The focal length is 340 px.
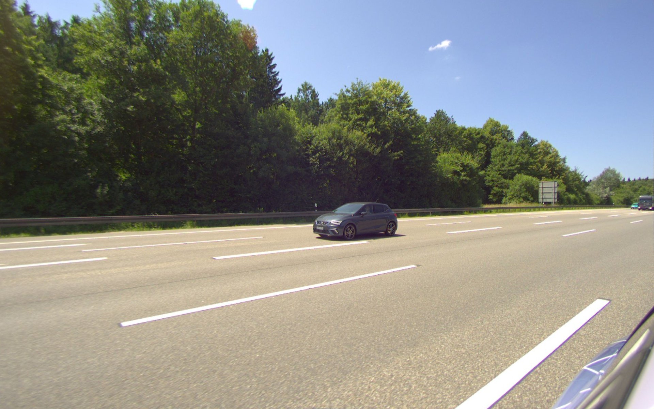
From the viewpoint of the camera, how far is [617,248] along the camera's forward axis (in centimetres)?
1113

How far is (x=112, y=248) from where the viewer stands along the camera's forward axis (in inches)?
408

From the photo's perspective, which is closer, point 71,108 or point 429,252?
point 429,252

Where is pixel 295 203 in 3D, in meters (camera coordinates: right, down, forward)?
(-2.25, 0.28, 28.52)

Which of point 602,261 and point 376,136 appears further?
point 376,136

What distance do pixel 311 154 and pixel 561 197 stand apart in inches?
2771

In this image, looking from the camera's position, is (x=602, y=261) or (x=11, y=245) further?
(x=11, y=245)

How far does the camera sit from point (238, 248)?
10.6m

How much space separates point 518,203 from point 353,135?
39167mm

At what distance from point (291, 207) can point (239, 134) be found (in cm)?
707

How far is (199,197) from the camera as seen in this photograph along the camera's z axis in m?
25.0

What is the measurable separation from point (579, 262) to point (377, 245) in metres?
5.45

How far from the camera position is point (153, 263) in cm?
815

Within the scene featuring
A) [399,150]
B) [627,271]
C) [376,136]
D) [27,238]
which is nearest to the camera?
[627,271]

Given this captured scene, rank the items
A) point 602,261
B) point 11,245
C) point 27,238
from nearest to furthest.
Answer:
1. point 602,261
2. point 11,245
3. point 27,238

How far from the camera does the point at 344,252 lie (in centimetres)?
1001

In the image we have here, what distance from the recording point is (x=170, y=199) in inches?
902

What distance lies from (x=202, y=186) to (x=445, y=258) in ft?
65.0

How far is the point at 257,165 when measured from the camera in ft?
82.1

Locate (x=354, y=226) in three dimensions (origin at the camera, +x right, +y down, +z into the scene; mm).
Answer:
(1249, 959, 13241)

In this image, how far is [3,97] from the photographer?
17.4 meters

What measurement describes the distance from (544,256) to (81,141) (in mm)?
25952

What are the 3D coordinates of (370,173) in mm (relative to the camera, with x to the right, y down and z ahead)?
(5092, -2724, 36124)
